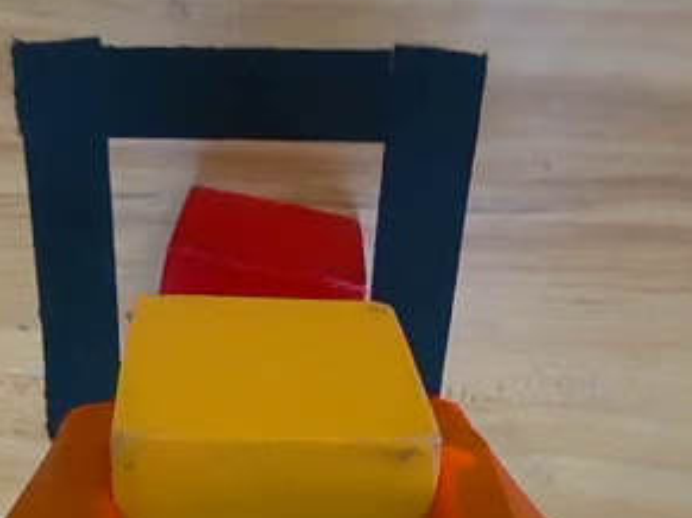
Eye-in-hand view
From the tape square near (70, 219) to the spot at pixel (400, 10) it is 8.8 centimetres.
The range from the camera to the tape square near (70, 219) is 21.9 centimetres.
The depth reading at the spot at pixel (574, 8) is 20.6 centimetres.
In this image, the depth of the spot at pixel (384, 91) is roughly 21.1 centimetres.
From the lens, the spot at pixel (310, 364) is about 12.7 centimetres away.
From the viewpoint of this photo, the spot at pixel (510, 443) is 24.5 centimetres away.
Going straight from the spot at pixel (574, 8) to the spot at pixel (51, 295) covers 13.4 centimetres.
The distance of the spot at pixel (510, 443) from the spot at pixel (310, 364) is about 13.1 centimetres.
